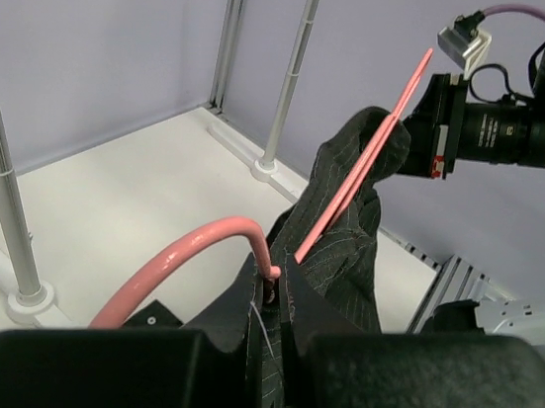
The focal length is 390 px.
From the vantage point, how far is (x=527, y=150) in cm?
34.8

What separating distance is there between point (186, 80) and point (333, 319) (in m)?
0.955

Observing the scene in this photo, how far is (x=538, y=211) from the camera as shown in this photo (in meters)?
0.719

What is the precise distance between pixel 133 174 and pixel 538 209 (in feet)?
2.602

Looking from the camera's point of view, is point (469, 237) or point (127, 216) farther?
point (469, 237)

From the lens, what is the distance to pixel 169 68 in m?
0.884

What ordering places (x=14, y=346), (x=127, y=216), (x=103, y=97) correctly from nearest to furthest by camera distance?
(x=14, y=346) → (x=127, y=216) → (x=103, y=97)

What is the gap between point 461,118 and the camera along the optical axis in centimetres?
35.5

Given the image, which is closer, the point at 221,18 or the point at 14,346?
the point at 14,346

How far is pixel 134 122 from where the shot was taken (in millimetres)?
890

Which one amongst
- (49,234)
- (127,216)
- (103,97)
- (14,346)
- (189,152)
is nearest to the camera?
(14,346)

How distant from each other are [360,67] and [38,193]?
669 mm

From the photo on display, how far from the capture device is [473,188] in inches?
30.57

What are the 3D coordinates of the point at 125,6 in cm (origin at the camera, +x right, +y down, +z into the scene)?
(-26.5, -35.6, 70.2)

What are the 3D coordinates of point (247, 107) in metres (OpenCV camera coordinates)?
(-0.066, -0.260, 1.045)

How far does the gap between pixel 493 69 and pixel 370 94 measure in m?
0.236

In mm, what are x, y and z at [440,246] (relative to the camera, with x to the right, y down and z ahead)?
(389, 98, 879)

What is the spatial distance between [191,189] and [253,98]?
1.159 feet

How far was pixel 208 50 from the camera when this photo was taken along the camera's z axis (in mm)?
954

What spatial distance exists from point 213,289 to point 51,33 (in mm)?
490

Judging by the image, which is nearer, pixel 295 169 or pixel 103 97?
pixel 103 97

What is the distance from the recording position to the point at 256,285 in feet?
0.394

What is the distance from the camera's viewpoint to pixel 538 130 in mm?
340
